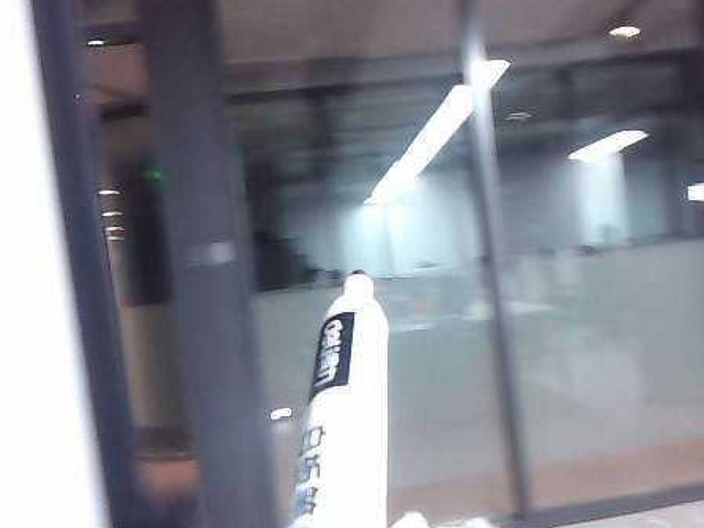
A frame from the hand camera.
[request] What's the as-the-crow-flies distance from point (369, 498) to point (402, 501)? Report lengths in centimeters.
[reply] 309.0 centimeters.
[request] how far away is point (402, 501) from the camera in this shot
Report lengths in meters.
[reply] 3.022 meters.
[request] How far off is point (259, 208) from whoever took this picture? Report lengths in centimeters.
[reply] 292.3 centimeters.
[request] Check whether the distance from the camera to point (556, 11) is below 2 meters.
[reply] No.
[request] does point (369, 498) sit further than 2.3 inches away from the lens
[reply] Yes.
